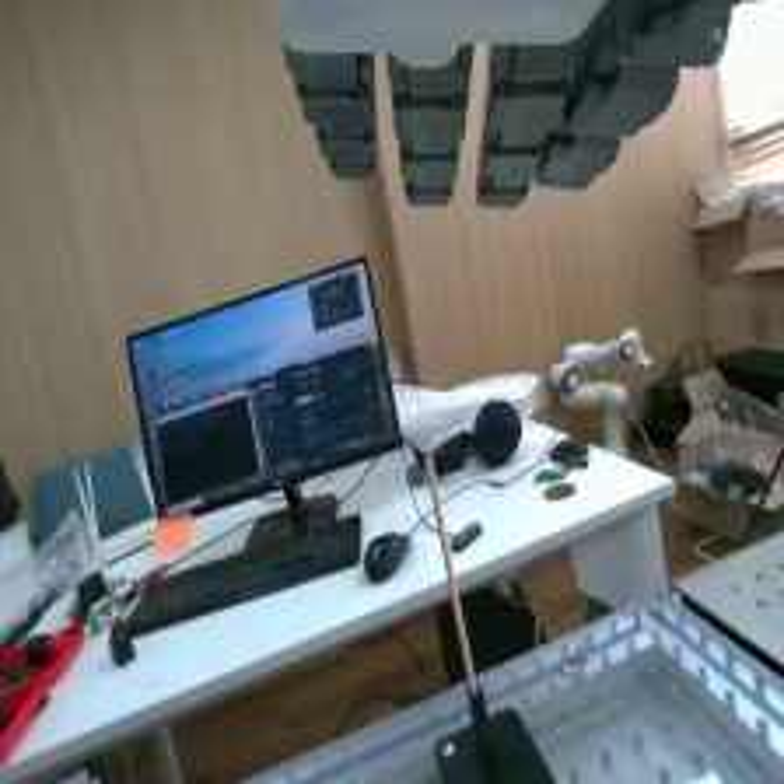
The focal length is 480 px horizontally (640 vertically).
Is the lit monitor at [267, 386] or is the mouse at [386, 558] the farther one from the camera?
The lit monitor.
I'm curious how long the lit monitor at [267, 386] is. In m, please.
Approx. 0.544 meters.
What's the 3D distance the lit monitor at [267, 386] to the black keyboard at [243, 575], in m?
Approx. 0.310 meters.
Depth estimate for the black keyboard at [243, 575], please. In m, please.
Approx. 0.898 meters.
